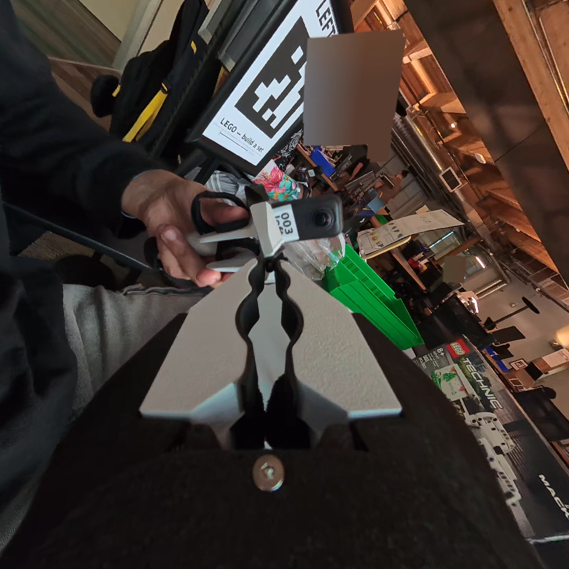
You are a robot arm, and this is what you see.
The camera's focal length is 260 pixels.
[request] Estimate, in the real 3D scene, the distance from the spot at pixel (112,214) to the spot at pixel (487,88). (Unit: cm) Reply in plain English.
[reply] Looks like 467.8 centimetres.
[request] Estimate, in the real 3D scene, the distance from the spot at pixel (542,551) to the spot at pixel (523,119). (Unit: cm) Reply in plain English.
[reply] Looks like 476.1 centimetres.
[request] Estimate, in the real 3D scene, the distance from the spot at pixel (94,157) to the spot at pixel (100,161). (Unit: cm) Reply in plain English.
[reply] Looks like 0.6 centimetres.
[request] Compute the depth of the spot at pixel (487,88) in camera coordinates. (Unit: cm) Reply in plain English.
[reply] I'd say 339.8 centimetres.
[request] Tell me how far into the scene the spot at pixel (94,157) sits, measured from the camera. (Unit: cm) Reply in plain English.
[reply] Approximately 26.4 centimetres.
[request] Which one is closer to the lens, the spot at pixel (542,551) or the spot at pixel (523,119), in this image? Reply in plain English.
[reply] The spot at pixel (542,551) is in front.
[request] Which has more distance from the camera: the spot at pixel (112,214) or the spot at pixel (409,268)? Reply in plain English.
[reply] The spot at pixel (409,268) is farther.
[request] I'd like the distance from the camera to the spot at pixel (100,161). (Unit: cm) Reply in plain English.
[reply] The spot at pixel (100,161) sits about 26.6 centimetres away.
